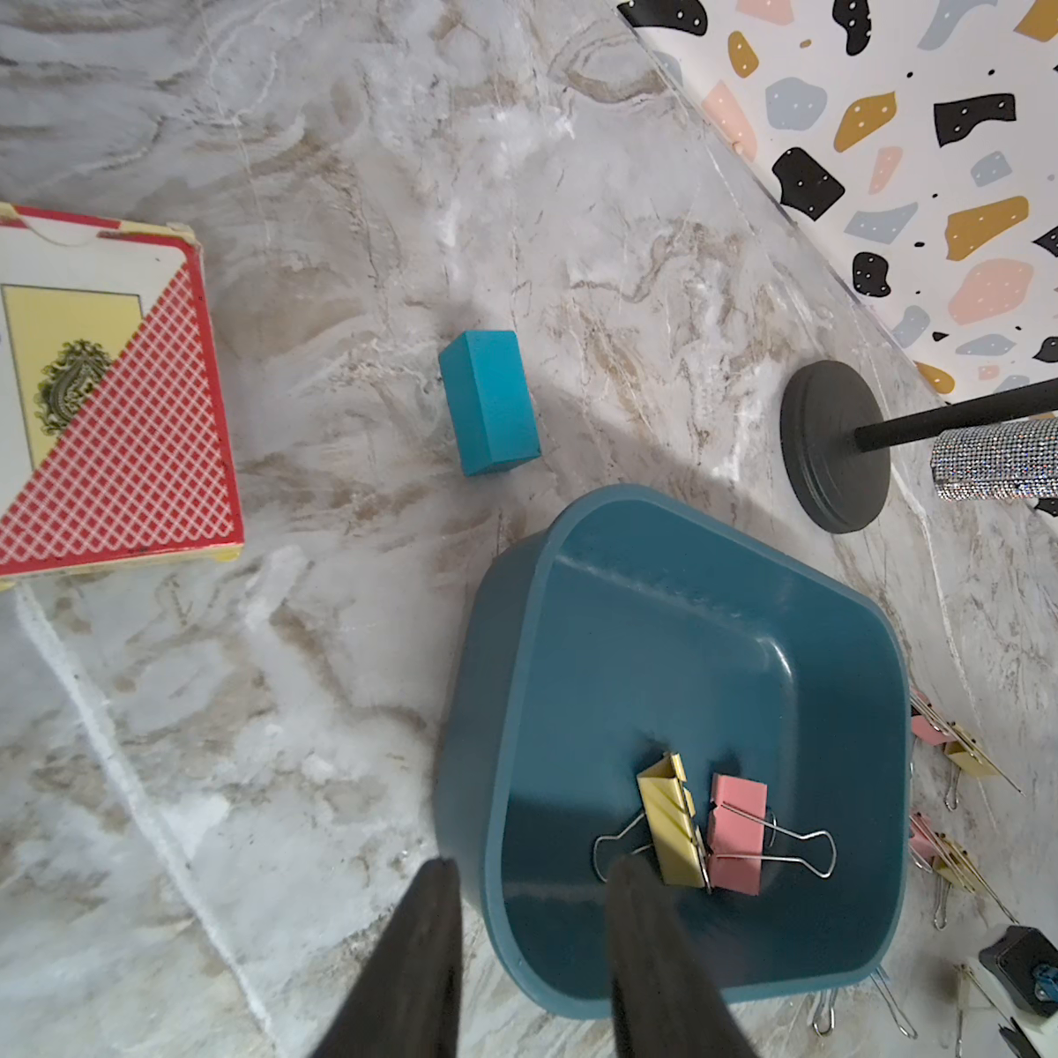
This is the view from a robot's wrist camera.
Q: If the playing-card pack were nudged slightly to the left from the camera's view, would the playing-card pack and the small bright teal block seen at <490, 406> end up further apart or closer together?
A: further apart
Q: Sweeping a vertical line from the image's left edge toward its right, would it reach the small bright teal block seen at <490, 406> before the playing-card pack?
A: no
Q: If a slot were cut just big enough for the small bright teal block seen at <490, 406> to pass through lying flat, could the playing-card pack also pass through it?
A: no
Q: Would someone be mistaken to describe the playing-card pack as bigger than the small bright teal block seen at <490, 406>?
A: no
